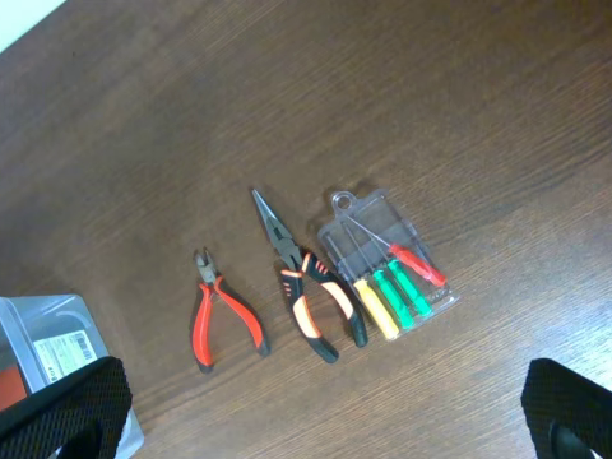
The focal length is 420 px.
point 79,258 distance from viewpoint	0.42m.
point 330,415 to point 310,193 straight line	0.20m.
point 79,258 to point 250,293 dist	0.18m.
